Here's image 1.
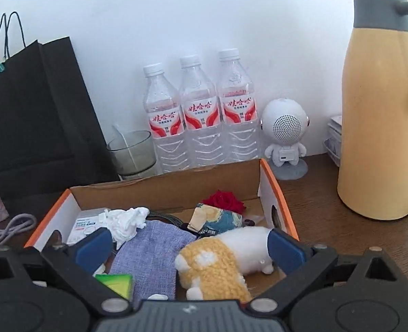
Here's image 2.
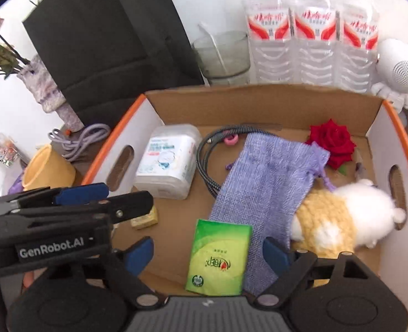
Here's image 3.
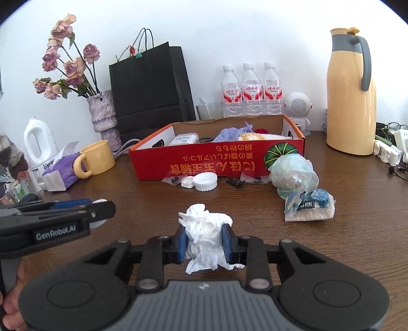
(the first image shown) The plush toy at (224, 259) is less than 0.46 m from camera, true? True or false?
True
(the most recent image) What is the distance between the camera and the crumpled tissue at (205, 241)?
Approx. 0.129 m
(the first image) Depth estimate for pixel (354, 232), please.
Approx. 0.291 m
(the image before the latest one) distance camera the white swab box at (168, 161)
Approx. 0.224 m
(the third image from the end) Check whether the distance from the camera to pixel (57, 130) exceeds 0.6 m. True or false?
False
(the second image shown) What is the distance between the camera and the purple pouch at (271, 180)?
Approx. 0.184 m
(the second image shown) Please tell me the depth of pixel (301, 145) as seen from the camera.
Approx. 0.170 m
